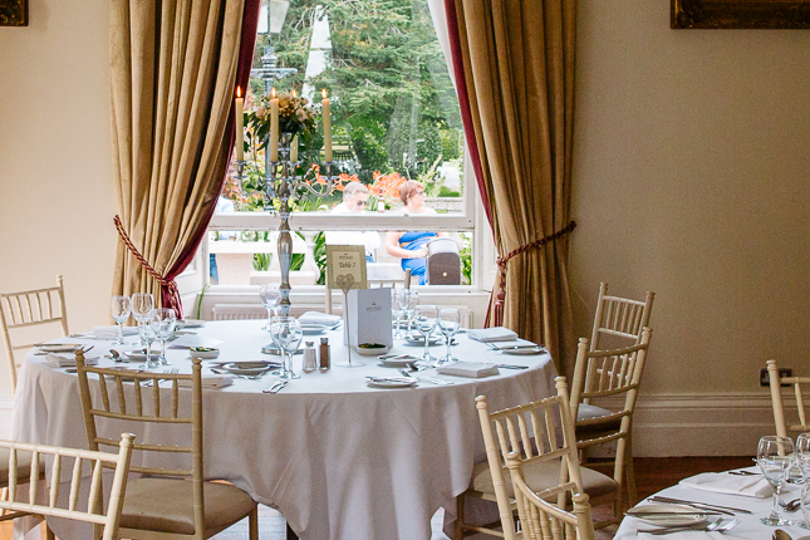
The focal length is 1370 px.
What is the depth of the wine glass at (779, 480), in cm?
285.5
